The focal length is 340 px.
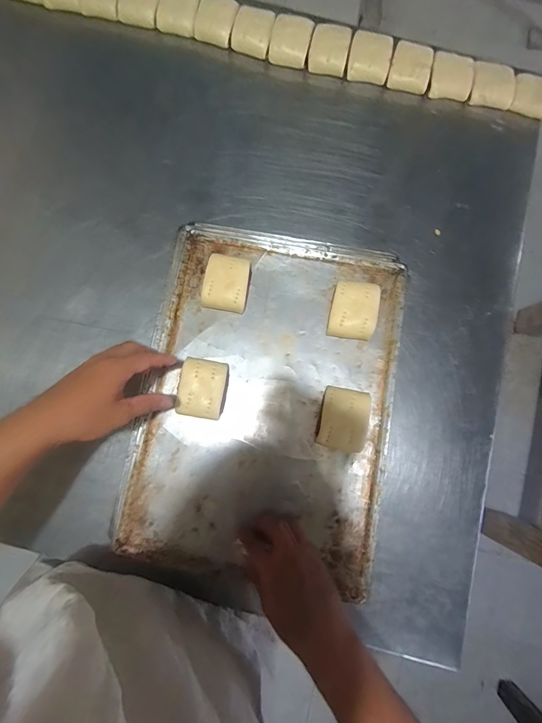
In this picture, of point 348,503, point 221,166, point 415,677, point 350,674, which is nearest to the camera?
point 350,674

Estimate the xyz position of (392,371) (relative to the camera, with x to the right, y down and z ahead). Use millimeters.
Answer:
(167, 14, 473)

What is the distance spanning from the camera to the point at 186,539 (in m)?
0.444

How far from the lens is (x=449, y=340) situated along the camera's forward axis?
515mm

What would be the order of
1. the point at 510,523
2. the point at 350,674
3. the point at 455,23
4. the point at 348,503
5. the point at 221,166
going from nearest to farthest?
the point at 350,674 → the point at 348,503 → the point at 221,166 → the point at 510,523 → the point at 455,23

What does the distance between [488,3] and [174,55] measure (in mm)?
1812

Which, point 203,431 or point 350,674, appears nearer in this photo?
point 350,674

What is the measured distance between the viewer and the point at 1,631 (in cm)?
34.3

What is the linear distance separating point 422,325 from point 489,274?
0.139 m

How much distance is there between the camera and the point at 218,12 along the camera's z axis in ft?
1.901

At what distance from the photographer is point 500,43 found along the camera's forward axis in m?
1.572

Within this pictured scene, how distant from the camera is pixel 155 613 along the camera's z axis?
1.163 ft

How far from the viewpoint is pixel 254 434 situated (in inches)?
18.44

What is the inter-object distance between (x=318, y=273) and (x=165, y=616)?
45.4cm

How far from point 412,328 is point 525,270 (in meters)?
1.224

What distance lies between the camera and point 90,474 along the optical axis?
19.52 inches

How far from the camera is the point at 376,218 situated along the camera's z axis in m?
0.557

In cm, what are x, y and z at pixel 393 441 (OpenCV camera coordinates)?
(17.8, 11.6, 49.9)

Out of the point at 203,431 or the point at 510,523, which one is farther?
the point at 510,523

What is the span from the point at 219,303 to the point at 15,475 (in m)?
0.292

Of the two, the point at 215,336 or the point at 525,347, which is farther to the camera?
the point at 525,347

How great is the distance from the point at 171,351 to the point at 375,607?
449 mm

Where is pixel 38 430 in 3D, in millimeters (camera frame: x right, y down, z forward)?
(-210, 62, 311)
